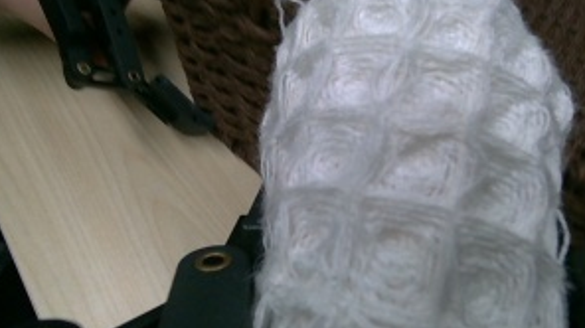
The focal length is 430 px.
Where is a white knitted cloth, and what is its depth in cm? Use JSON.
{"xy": [419, 117], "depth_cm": 6.6}
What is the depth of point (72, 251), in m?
0.211
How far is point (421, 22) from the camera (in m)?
0.071
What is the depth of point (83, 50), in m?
0.207
